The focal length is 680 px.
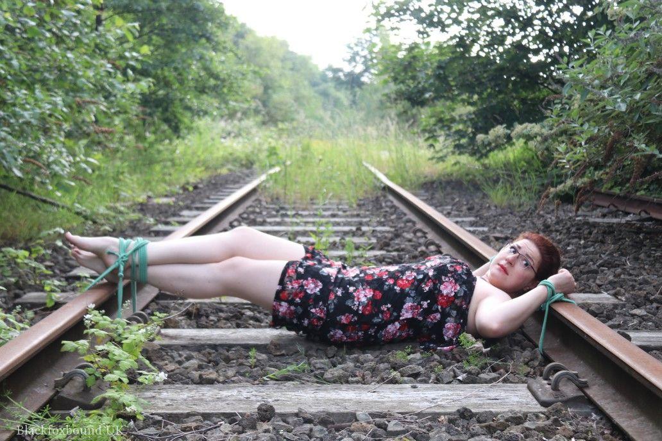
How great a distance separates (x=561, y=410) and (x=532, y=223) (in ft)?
11.9

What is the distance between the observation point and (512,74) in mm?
7695

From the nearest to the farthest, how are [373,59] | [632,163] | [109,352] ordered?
1. [109,352]
2. [632,163]
3. [373,59]

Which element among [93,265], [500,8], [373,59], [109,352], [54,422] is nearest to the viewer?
[54,422]

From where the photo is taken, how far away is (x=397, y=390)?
222cm

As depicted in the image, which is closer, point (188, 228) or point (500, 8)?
point (188, 228)

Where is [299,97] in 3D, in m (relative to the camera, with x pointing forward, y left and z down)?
(54.44, 2.55, -9.87)

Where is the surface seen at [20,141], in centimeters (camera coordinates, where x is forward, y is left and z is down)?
(433, 198, -50)

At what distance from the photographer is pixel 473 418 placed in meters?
2.00

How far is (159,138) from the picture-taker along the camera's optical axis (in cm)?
1015

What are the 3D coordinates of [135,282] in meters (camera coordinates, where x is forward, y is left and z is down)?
(2.96, 0.85, 0.27)

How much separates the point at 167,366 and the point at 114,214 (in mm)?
3388

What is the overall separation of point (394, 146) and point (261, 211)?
4.79 m

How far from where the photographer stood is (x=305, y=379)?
2.36m

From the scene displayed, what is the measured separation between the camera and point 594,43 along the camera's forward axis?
4.30 m

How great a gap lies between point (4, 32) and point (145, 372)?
317cm

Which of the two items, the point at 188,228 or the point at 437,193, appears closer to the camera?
the point at 188,228

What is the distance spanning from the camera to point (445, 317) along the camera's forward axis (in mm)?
2713

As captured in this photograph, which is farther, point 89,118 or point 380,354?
point 89,118

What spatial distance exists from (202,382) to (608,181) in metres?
3.13

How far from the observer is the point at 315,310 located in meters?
2.73

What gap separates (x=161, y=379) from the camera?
7.36 feet

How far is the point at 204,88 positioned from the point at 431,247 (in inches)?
282
